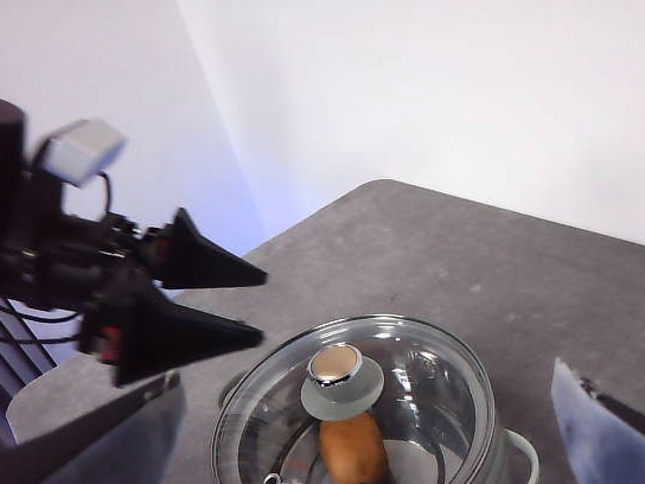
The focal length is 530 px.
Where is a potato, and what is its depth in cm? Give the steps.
Location: (351, 453)
Opposite edges: (325, 464), (384, 451)
Apparent size = sqrt((384 - 325)^2 + (464 - 451)^2) = 60 px
Actual size ≈ 5.2 cm
Distance from the camera = focal length * actual size / apparent size = 530 * 5.2 / 60 = 45.9 cm
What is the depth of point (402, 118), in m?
0.989
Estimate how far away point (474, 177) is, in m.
0.935
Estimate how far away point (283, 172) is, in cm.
141.9
